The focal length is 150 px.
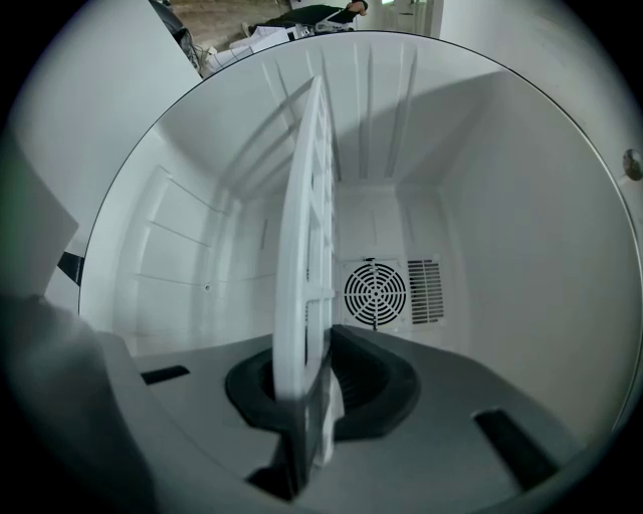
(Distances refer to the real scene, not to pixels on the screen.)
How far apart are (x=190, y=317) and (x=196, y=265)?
0.243 feet

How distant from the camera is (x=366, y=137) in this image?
0.500 ft

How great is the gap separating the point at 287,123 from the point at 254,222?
16.8 cm

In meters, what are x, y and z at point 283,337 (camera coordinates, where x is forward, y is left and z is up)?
(0.050, 0.015, -0.031)

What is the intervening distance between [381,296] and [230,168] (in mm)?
279

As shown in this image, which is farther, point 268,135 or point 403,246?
point 403,246

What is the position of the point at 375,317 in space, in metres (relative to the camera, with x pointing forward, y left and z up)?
(0.183, -0.065, -0.083)

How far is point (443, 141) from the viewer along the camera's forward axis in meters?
0.14

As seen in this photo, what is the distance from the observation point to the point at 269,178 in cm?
21.1

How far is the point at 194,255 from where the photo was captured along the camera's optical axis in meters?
0.17

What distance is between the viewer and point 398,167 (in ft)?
0.64

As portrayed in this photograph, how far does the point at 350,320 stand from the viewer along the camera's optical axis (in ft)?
0.61

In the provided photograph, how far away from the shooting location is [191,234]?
17.1cm

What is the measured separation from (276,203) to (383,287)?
0.715 ft

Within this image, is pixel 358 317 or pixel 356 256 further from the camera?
pixel 356 256

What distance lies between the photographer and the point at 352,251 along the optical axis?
0.22 metres

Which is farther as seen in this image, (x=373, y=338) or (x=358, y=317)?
(x=358, y=317)

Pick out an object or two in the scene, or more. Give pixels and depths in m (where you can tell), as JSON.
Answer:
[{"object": "shelf", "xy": [307, 251]}, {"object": "round fan grille", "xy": [374, 292], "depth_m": 0.191}]
